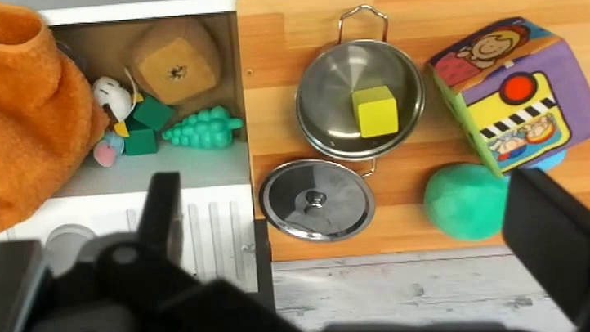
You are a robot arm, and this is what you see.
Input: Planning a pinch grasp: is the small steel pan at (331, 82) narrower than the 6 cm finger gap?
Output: No
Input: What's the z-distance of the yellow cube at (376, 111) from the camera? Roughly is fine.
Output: 47 cm
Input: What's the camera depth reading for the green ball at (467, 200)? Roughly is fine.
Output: 47 cm
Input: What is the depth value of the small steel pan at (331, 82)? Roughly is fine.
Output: 48 cm
